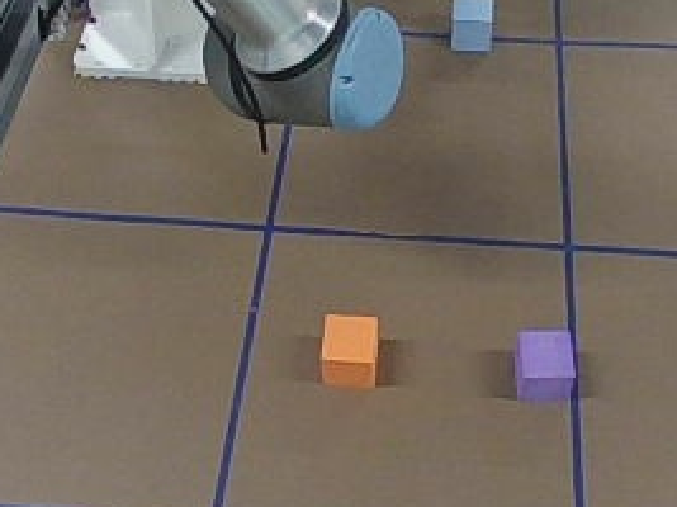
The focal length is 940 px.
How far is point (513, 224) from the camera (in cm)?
125.5
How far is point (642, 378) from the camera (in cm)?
112.2
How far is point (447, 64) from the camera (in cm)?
142.9
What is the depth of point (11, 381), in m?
1.118
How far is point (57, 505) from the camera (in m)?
1.030
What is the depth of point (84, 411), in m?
1.094
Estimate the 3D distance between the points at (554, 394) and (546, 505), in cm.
13.4
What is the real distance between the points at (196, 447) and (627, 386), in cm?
51.0
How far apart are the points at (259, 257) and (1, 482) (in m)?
0.406
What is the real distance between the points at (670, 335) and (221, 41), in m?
0.639
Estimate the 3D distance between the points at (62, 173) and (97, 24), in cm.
28.8
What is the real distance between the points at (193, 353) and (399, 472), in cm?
29.2
